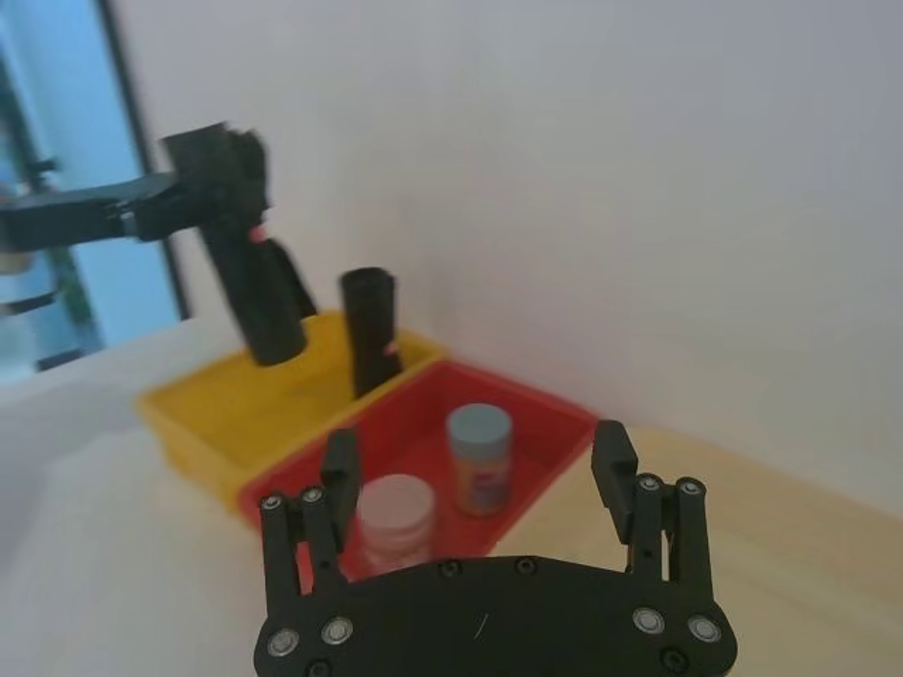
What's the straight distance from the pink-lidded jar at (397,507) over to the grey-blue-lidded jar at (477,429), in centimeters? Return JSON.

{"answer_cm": 9.4}

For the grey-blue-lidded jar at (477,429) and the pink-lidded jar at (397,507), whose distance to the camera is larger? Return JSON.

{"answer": "grey-blue-lidded jar"}

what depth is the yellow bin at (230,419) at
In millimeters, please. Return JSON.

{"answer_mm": 565}

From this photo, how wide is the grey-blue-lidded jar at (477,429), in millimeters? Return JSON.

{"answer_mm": 42}

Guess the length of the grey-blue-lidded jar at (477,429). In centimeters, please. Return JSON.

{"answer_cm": 8.9}

